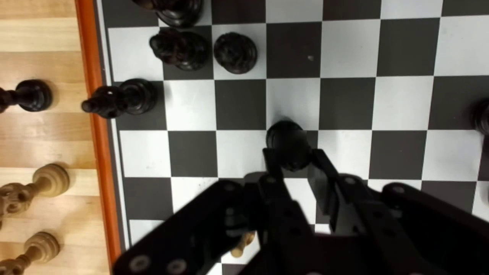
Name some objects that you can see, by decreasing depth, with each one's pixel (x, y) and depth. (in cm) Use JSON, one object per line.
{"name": "wooden chess piece", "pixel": [42, 247], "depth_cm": 26.8}
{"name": "wooden chess piece", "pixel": [50, 180], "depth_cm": 25.1}
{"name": "chessboard", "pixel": [387, 89], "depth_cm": 20.6}

